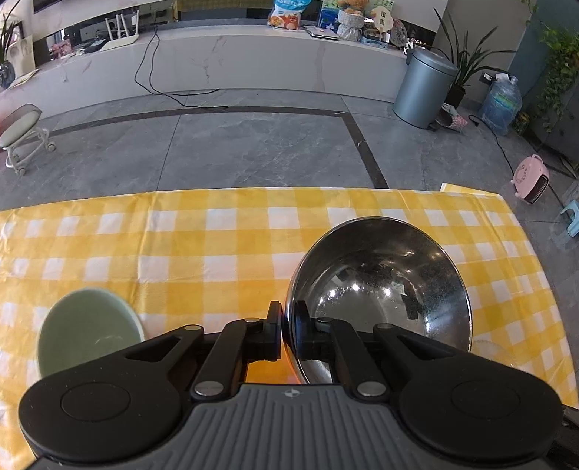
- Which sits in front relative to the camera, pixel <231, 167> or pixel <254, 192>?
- Pixel <254, 192>.
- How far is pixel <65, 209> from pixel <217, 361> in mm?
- 311 millimetres.
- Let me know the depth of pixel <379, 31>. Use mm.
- 1111 millimetres.
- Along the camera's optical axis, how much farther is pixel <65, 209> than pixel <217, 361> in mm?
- 178 millimetres.
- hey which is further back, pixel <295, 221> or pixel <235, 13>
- Pixel <235, 13>.
